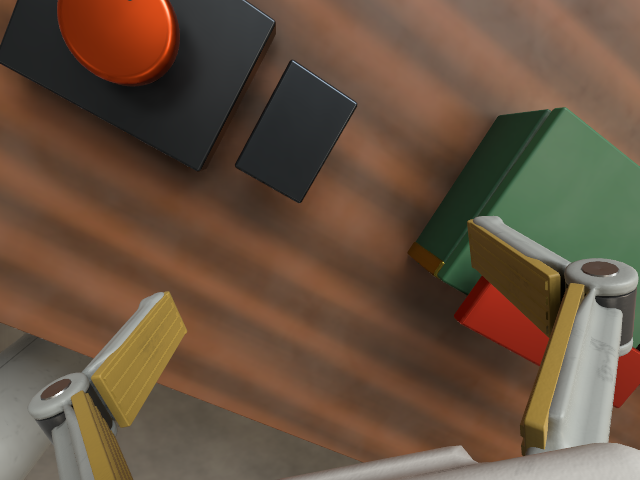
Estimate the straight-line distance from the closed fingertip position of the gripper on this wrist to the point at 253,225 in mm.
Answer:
102

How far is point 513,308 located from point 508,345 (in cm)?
2.4

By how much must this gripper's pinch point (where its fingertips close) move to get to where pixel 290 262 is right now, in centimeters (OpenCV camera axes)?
(-2.2, -0.1, 9.5)

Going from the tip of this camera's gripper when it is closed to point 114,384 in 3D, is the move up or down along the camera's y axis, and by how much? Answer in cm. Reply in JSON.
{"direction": "down", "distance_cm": 3.2}

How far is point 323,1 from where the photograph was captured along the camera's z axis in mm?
224

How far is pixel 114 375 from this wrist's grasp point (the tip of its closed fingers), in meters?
0.091

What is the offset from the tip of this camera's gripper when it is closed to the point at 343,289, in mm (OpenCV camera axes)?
(19, 21, 107)

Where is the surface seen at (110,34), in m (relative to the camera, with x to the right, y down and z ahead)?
(-0.100, -0.099, 0.169)

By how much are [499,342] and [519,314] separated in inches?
0.80

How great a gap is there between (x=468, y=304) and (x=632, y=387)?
136 mm

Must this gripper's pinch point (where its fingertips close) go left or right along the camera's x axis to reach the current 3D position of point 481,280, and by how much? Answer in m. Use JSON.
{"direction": "right", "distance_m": 0.093}

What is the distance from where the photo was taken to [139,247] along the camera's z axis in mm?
250

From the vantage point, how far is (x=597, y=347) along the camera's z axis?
3.39 inches

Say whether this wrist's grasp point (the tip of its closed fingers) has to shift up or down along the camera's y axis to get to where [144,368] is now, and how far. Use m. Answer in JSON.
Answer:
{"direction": "down", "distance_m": 0.033}

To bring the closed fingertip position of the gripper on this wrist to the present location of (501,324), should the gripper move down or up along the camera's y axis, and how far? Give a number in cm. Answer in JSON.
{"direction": "down", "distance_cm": 3.1}

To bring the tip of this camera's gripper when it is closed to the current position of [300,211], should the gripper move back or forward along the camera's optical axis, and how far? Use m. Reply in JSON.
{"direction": "forward", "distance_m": 0.086}

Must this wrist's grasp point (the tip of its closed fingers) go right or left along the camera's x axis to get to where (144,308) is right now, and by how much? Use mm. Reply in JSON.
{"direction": "left", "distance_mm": 78}

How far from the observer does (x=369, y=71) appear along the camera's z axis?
0.238 meters

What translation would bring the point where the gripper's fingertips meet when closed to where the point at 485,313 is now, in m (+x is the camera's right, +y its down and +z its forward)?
(0.095, 0.024, 0.030)

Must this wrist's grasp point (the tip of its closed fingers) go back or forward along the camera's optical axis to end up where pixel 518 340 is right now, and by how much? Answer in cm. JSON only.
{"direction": "forward", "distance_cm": 3.8}
